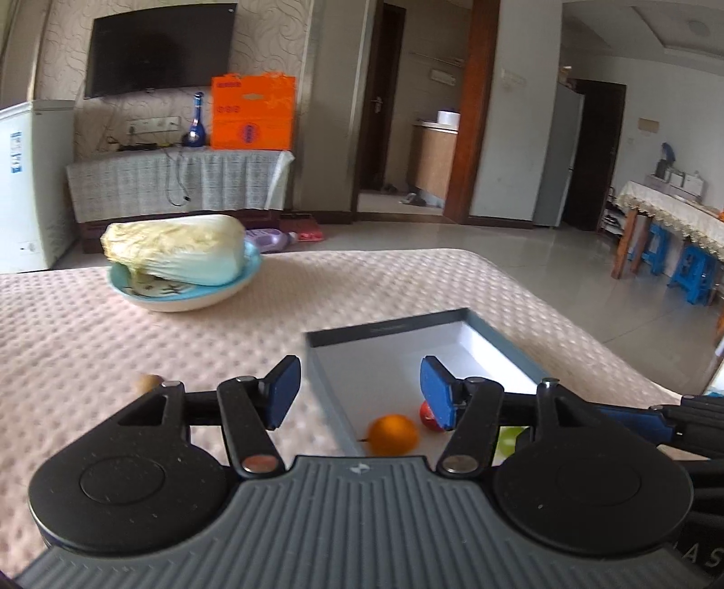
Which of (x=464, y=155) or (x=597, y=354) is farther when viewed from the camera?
(x=464, y=155)

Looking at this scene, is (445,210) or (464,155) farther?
(445,210)

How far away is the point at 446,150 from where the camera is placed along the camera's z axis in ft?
9.484

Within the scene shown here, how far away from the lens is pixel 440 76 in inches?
123.44

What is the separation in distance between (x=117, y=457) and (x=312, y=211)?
217.6 cm

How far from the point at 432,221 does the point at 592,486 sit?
107.51 inches

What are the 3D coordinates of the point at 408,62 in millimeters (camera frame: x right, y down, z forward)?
(502, -2314, 2973)

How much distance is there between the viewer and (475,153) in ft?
7.821

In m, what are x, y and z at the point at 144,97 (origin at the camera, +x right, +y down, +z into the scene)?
(-1.274, -1.093, 1.455)

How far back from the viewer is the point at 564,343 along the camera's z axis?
1.178 ft

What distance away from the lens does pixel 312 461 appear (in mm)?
56

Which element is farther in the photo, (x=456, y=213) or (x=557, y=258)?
(x=456, y=213)

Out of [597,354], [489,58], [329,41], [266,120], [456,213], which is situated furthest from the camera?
[456,213]

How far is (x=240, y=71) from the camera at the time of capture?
161.1cm

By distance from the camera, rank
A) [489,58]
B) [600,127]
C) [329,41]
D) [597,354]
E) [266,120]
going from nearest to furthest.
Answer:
[597,354], [266,120], [329,41], [489,58], [600,127]

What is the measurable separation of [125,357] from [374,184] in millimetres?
3422

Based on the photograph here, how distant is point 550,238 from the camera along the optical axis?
2.815 metres

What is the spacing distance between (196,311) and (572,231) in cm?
397.6

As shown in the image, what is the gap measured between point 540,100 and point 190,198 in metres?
2.815

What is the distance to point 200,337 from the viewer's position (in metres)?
0.306

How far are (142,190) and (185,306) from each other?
1.464 m

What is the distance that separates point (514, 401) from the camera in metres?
0.093

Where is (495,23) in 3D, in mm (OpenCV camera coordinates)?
(1043, -2009, 1877)
